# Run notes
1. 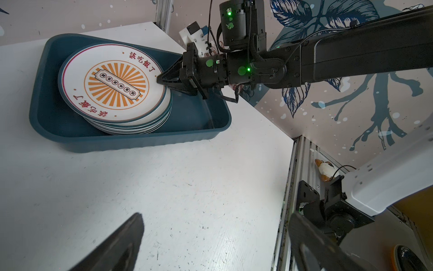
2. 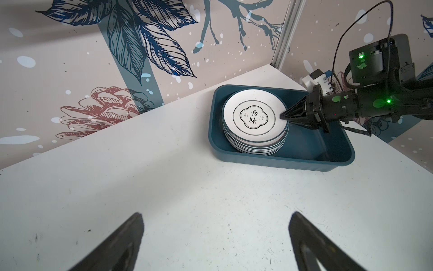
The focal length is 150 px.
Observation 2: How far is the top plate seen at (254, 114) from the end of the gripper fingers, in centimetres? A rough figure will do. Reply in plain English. Around 38cm to the top plate seen at (254, 114).
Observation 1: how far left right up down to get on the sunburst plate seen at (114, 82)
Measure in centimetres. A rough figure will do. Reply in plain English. The offset is 20cm to the left and 3cm up.
